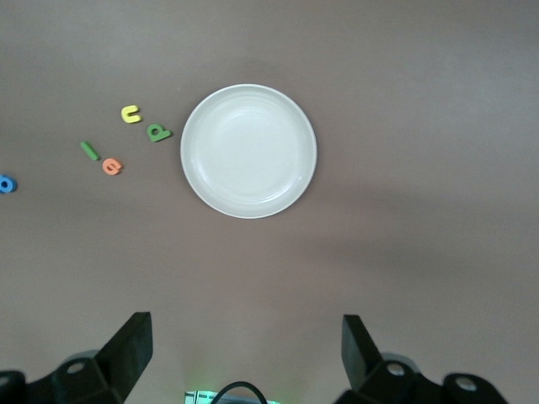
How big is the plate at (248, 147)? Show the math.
Actual span ≈ 20.0 cm
Opposite edges: (180, 151), (316, 151)
Span in the image = 316 - 180 = 136 px
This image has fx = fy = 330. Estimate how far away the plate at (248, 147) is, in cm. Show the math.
Depth = focal length * actual span / span in the image = 330 * 20.0 / 136 = 48.5 cm
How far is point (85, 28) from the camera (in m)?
0.45
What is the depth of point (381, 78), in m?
0.47
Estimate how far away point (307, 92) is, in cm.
47.6
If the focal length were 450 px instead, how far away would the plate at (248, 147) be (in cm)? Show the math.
Depth = focal length * actual span / span in the image = 450 * 20.0 / 136 = 66.2 cm
